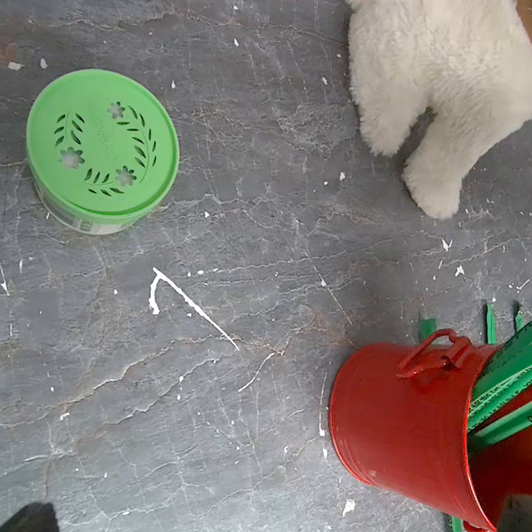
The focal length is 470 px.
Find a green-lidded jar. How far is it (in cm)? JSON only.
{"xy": [101, 147], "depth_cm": 21.6}
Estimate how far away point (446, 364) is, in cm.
23.9
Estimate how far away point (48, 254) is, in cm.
24.4
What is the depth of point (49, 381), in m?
0.237
